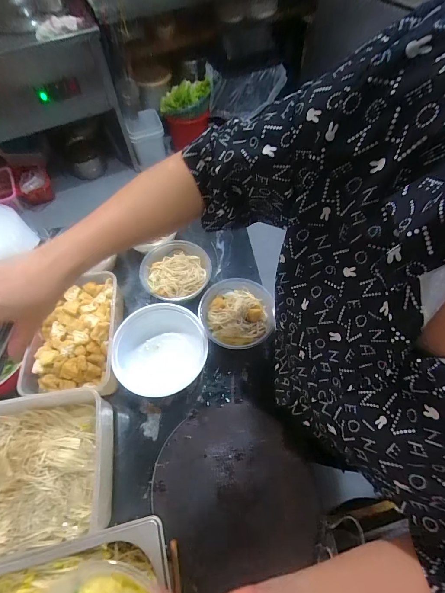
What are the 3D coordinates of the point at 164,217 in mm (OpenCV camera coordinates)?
(-69, -94, 357)

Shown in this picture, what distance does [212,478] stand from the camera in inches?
17.86

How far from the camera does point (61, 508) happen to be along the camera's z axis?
44.3cm

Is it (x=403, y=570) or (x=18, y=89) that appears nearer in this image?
(x=403, y=570)

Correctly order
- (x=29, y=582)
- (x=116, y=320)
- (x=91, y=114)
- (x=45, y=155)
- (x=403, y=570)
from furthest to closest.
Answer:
(x=45, y=155) > (x=91, y=114) > (x=116, y=320) > (x=29, y=582) > (x=403, y=570)

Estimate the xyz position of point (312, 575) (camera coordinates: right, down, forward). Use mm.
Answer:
(86, 267, 285)

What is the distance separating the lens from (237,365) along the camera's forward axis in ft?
1.90

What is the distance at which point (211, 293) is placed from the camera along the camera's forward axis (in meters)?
0.59

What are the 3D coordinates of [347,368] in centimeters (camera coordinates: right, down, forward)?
(12.3, 7.1, 29.5)

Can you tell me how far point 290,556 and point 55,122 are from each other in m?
1.78

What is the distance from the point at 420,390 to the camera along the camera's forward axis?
23.0cm

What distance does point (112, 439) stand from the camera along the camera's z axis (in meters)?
0.50

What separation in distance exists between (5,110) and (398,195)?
166.3 centimetres

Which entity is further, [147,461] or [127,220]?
[147,461]

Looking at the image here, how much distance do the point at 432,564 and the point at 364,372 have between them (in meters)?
0.20

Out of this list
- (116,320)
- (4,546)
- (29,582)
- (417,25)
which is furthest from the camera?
(116,320)

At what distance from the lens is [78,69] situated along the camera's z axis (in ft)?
3.72

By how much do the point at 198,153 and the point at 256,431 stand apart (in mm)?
421

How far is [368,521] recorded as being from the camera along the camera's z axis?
17.78 inches

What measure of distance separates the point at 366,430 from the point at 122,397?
1.411ft

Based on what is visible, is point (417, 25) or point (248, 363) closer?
point (417, 25)

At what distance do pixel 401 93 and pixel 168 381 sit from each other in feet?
1.55

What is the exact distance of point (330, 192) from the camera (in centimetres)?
25.5
